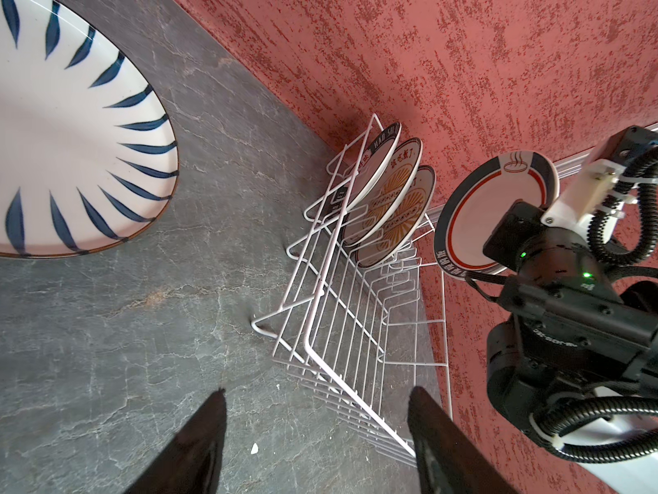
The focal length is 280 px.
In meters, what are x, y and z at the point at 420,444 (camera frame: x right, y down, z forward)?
(0.028, 0.056, 0.086)

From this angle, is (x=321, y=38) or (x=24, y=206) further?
(x=321, y=38)

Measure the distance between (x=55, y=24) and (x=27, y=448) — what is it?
29.3cm

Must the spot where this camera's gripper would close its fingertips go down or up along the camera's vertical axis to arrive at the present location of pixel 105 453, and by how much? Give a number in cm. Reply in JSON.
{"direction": "down", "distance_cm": 8.0}

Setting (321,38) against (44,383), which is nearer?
(44,383)

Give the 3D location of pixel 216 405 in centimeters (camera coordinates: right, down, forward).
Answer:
(-3.5, 4.5, 8.4)

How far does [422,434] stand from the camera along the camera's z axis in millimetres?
84

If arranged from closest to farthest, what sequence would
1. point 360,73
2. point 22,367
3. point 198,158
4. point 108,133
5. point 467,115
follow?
point 22,367 < point 108,133 < point 198,158 < point 360,73 < point 467,115

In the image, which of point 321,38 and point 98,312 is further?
point 321,38

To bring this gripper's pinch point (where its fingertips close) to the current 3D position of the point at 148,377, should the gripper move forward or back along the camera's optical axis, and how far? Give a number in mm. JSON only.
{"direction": "forward", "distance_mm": 121}

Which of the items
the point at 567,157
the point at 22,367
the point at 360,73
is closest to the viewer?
the point at 22,367

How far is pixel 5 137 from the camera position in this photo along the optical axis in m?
0.179

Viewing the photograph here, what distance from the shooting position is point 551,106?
569 mm

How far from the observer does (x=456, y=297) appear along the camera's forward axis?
833 millimetres

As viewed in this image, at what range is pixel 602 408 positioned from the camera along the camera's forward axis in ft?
0.647

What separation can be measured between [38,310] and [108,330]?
42 mm

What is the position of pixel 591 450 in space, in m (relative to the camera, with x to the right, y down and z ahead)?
(0.194, 0.140, 0.214)

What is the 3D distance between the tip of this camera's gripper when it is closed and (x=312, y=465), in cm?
30.2

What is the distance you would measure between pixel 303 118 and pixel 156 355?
18.42 inches

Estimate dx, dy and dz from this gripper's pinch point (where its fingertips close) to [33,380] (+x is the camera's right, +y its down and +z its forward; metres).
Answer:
(-0.178, 0.027, 0.070)

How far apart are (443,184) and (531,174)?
395mm

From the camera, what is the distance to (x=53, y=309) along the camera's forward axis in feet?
0.592

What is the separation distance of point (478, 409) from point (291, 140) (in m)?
0.758

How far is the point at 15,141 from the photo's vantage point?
18.2 cm

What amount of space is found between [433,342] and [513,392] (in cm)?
65.5

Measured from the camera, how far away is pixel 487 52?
459mm

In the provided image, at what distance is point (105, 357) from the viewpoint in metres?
0.197
